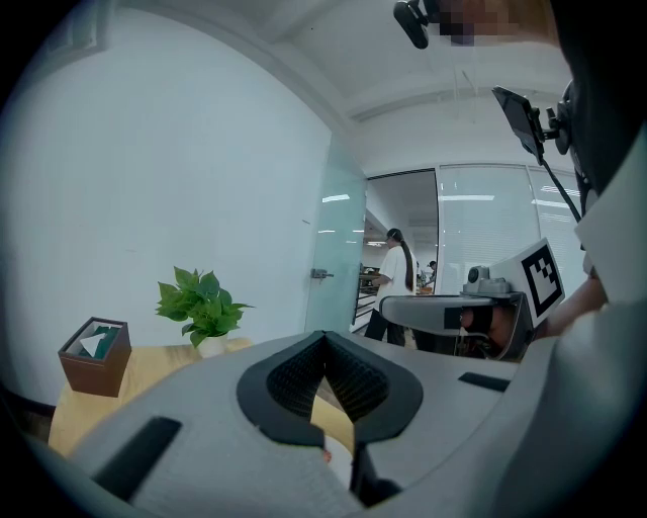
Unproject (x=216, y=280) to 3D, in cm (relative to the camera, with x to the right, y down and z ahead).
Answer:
(-33.7, 7.5, 42.4)

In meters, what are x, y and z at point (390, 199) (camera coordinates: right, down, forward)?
(1.174, -1.001, 2.442)

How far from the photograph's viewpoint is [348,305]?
1.690 m

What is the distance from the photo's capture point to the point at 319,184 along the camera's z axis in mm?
1265

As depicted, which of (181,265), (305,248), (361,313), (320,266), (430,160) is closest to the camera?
(181,265)

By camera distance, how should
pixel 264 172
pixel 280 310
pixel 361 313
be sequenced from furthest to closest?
pixel 361 313 → pixel 280 310 → pixel 264 172

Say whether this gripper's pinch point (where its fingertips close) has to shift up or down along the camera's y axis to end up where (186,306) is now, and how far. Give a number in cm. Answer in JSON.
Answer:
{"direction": "down", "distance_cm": 6.8}

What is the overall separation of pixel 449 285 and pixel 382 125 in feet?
7.952

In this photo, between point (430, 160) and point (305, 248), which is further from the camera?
point (430, 160)

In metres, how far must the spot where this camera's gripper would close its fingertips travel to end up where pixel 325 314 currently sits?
1.350

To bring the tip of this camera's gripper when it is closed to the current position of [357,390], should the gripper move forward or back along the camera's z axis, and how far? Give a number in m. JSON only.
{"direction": "back", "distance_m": 0.043}

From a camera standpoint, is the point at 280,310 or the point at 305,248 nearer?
the point at 280,310

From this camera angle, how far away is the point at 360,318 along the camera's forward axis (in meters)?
2.836

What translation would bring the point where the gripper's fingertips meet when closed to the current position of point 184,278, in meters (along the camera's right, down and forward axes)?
(-0.370, 0.003, 0.205)

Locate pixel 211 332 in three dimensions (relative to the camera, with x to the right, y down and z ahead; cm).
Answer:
(-31.9, 21.6, 35.4)

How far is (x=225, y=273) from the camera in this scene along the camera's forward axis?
2.428 ft

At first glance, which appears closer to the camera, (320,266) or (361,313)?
(320,266)

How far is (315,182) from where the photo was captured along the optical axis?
4.018 feet

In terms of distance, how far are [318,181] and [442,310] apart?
1.354 m

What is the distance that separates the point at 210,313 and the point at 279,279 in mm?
634

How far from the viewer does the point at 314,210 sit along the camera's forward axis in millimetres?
1237

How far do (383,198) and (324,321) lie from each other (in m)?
2.222

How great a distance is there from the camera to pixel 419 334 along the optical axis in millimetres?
128

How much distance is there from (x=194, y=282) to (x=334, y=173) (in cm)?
146.4

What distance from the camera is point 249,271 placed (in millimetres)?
842

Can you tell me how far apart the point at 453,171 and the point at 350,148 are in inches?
61.04

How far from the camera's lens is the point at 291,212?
106.1cm
